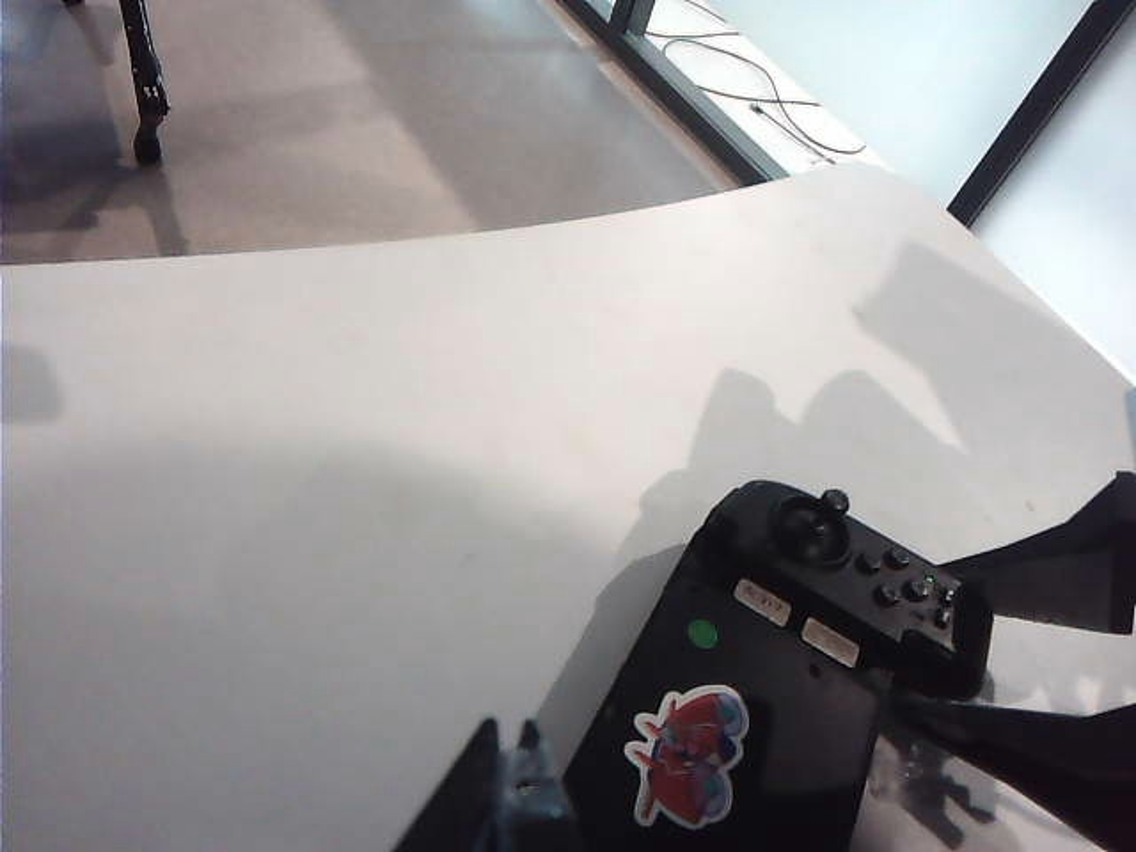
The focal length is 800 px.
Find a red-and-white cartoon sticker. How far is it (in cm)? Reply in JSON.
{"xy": [687, 755], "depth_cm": 23.9}
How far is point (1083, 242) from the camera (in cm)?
134.7
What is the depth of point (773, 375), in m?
0.41
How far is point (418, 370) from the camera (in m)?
0.34
